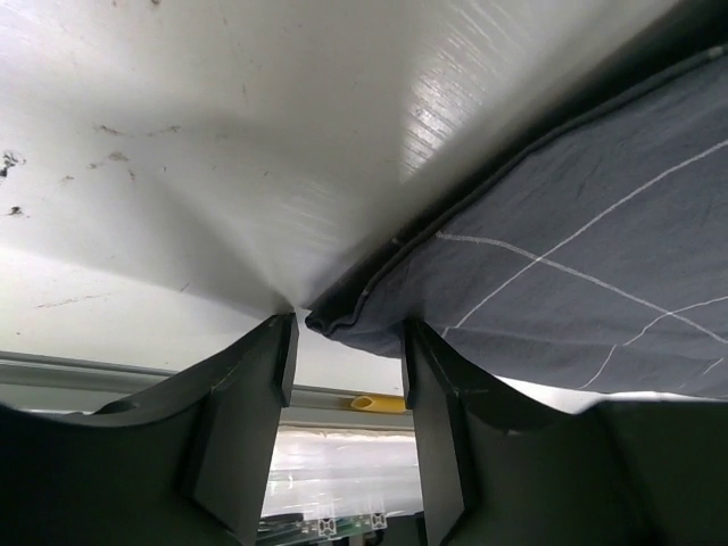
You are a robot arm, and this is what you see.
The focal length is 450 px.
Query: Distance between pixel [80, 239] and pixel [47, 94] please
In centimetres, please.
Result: 4 centimetres.
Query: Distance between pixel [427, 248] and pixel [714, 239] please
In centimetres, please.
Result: 9 centimetres.
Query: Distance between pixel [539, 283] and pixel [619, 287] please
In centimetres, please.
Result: 3 centimetres.
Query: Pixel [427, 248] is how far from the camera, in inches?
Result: 4 inches.
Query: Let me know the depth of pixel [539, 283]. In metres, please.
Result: 0.14 metres.
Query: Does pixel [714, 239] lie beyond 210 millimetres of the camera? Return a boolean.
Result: False
